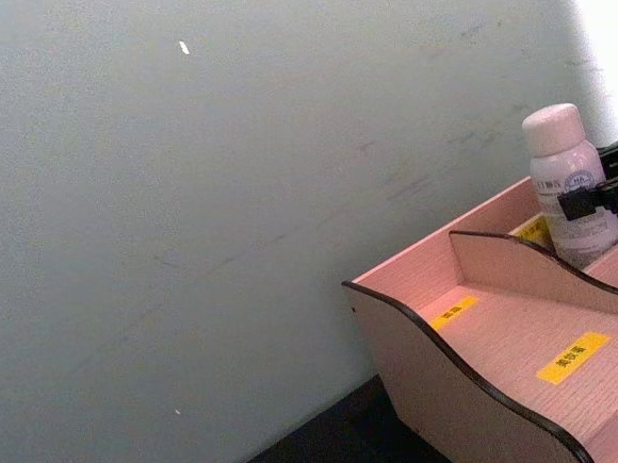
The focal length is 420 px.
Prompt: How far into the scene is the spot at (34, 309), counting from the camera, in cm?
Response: approx. 36.2 cm

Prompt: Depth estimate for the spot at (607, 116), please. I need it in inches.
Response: approx. 24.2 in

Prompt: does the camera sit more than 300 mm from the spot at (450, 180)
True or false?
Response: true

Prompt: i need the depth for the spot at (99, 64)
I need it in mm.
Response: approx. 344 mm

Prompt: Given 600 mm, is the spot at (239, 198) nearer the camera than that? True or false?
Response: true

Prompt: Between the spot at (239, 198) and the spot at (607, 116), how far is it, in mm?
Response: approx. 575 mm

